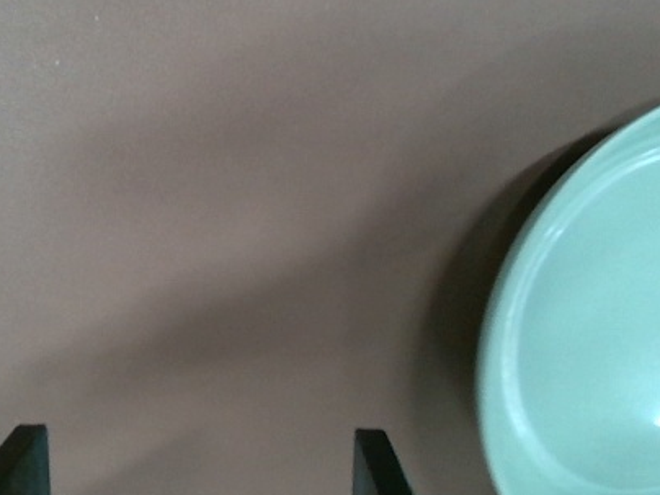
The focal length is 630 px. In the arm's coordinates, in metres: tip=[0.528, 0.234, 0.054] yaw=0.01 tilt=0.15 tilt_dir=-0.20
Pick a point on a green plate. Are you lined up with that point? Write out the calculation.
Green plate: at (623, 370)
Going straight down, the gripper lands at: (189, 367)
Offset right in the image ≈ 0.170 m
Offset up in the image ≈ -0.014 m
Image right, in the arm's axes = (cos(yaw), sin(yaw)) = (cos(0.01), sin(0.01)) = (1.000, 0.010)
Image up, in the arm's axes = (-sin(yaw), cos(yaw)) = (-0.010, 1.000)
Move = offset right * image right + offset up * image up = 0.170 * (1.000, 0.010) + (-0.014) * (-0.010, 1.000) = (0.170, -0.012) m
Target = tip + move = (0.528, 0.234) + (0.170, -0.012) = (0.698, 0.222) m
Distance to move = sqrt(0.170^2 + (-0.012)^2) = 0.170 m
Lined up (within 0.02 m)? 0.170 >= 0.02, so no
